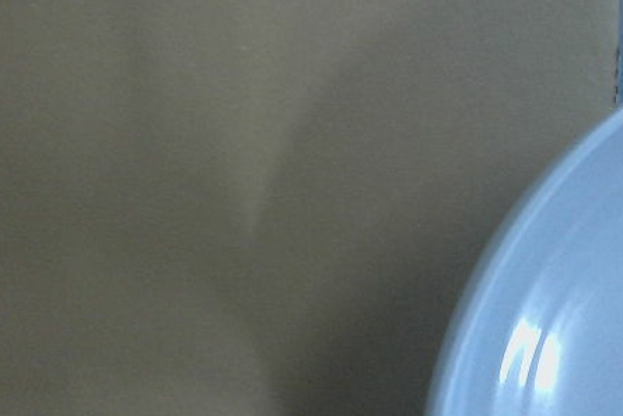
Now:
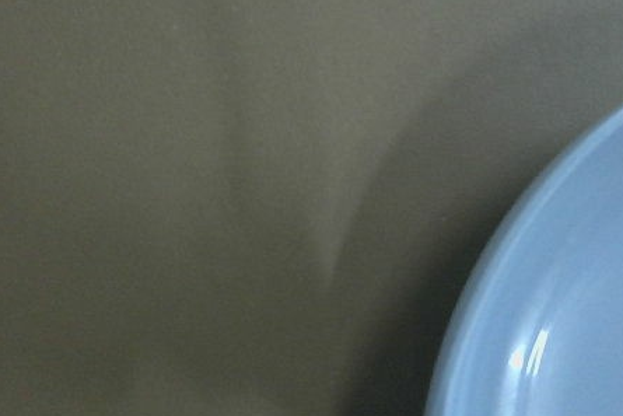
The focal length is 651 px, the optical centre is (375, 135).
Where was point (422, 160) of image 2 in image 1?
[403, 171]
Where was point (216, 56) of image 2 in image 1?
[230, 84]
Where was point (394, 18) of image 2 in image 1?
[381, 50]
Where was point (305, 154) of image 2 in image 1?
[304, 167]
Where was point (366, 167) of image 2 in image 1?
[355, 177]
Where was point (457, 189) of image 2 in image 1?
[432, 196]
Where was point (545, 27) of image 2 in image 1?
[511, 56]
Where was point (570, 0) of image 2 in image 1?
[534, 33]
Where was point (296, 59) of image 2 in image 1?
[297, 86]
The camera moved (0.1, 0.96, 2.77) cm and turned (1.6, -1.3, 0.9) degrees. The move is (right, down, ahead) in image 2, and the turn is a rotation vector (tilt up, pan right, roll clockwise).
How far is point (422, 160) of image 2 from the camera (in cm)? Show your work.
Match in image 1: (403, 171)
Lens distortion: small
Without the rotation = (403, 171) rotated by (-1.6, 1.3, -0.9) degrees = (419, 189)
Parallax in y = 189 - 160 = 29 px
Pixels from centre = 189 - 135 = 54 px
Depth = (focal length * move down - pixels from centre * move ahead) / parallax = (651 * 0.96 - 54 * 2.77) / 29 = (624.96 - 149.58) / 29 = 475.38 / 29 = 16.4 cm
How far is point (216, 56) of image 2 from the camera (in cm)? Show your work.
Match in image 1: (230, 84)
Lens distortion: small
Without the rotation = (230, 84) rotated by (-1.6, 1.3, -0.9) degrees = (245, 105)
Parallax in y = 105 - 56 = 49 px
Pixels from centre = 105 - 135 = -30 px
Depth = (focal length * move down - pixels from centre * move ahead) / parallax = (651 * 0.96 - (-30) * 2.77) / 49 = (624.96 - (-83.1)) / 49 = 708.06 / 49 = 14.5 cm
